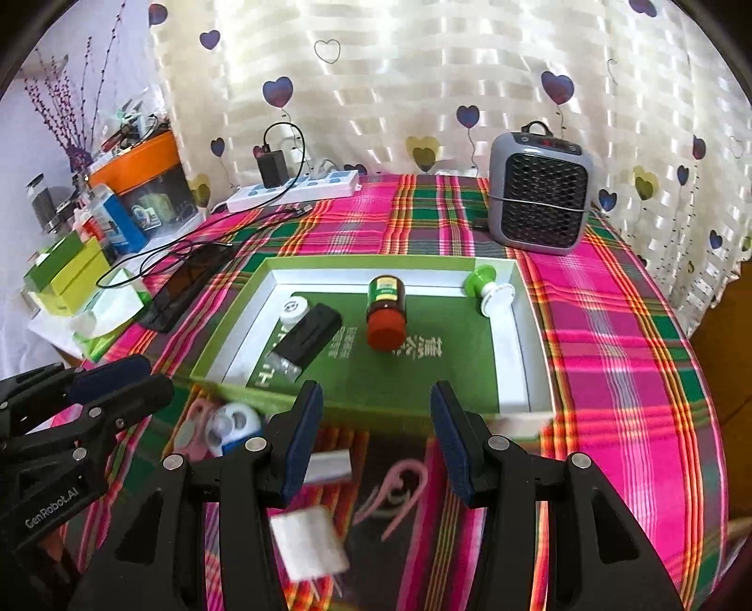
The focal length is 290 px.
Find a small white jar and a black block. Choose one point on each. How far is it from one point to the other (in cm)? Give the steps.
Small white jar: at (293, 312), depth: about 23.3 cm
Black block: at (308, 338), depth: about 21.1 cm
Offset across the image: about 2.7 cm
Depth offset = 23.3 - 21.1 = 2.2 cm
Straight-line distance = sqrt(offset across the image^2 + depth offset^2) = sqrt(2.7^2 + 2.2^2) = 3.5 cm
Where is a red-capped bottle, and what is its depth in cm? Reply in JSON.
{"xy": [386, 312], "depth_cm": 20.6}
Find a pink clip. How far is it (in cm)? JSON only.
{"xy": [396, 483], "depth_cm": 14.6}
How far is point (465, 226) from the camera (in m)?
0.345
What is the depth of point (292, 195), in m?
0.457
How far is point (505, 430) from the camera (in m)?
0.147
